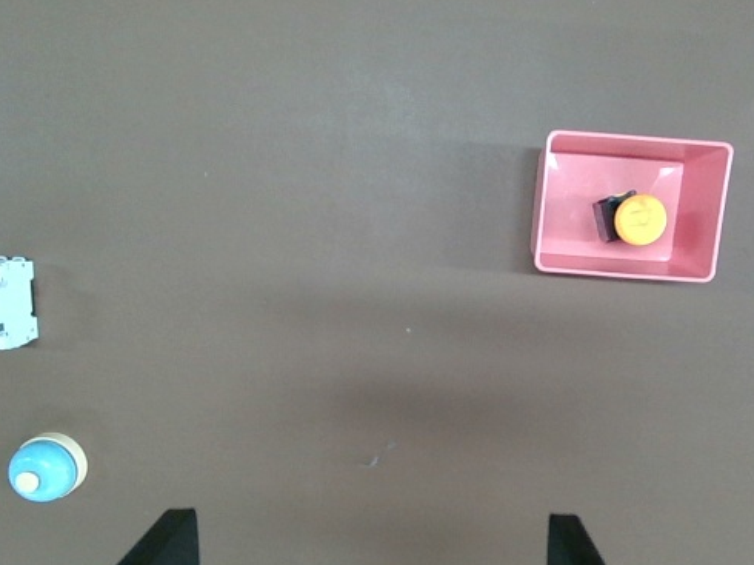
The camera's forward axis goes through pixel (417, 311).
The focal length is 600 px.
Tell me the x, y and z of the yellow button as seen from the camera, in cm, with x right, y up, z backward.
(17.0, 7.3, -45.3)

